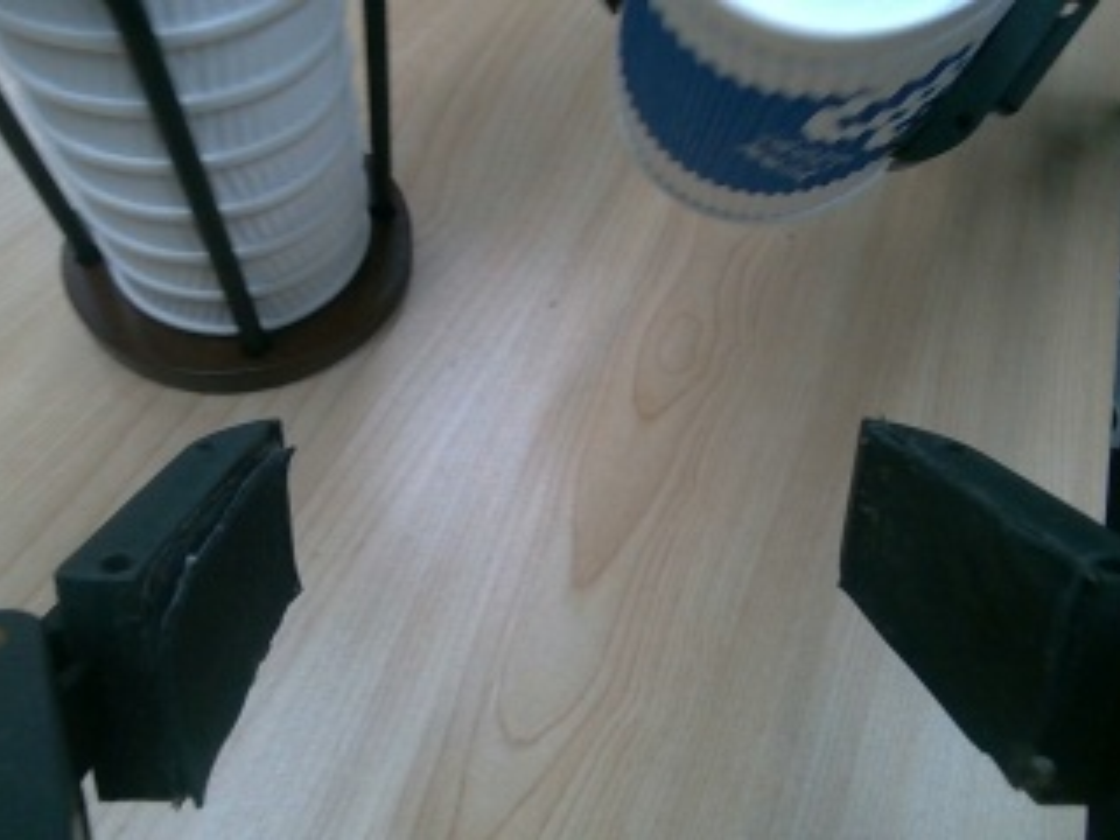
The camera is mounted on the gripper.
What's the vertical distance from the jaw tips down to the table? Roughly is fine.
9 centimeters
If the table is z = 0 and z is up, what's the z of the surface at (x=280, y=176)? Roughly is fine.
6 centimeters
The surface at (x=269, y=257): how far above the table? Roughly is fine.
4 centimeters
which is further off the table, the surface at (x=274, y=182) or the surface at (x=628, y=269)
the surface at (x=274, y=182)
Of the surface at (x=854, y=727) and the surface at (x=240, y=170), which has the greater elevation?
the surface at (x=240, y=170)
